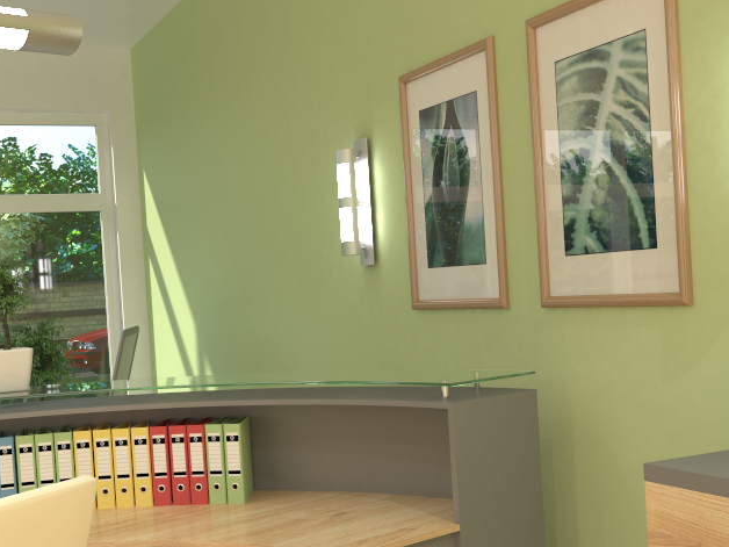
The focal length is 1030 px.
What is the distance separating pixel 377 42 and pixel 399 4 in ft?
0.80

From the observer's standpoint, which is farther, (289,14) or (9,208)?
(9,208)

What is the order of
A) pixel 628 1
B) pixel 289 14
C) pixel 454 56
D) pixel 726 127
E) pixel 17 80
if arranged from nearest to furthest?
pixel 726 127
pixel 628 1
pixel 454 56
pixel 289 14
pixel 17 80

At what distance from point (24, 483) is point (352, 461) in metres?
1.16

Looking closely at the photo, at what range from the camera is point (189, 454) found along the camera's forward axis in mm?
3583

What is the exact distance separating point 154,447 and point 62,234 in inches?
199

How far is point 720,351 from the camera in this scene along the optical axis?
115 inches

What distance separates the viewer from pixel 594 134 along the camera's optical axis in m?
3.36

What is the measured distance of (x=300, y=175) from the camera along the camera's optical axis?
5.47 meters

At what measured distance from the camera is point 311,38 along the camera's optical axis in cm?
526

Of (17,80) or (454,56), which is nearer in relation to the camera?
(454,56)

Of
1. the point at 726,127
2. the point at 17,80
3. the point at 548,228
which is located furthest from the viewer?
the point at 17,80

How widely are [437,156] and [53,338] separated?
4956 mm

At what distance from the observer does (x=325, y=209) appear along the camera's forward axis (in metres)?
5.21

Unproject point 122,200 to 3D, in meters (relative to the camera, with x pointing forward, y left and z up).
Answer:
(8.36, 1.98, 0.60)

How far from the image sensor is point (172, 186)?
7.58 meters

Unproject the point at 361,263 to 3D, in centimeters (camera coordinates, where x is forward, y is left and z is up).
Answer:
(480, 2, 5)

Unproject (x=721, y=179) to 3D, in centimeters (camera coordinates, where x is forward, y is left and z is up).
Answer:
(290, -98, 26)

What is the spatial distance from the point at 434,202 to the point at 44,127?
196 inches

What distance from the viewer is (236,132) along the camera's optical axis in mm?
6311

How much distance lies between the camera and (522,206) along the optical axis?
372 cm

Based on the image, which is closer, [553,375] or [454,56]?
[553,375]

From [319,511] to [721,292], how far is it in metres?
1.43
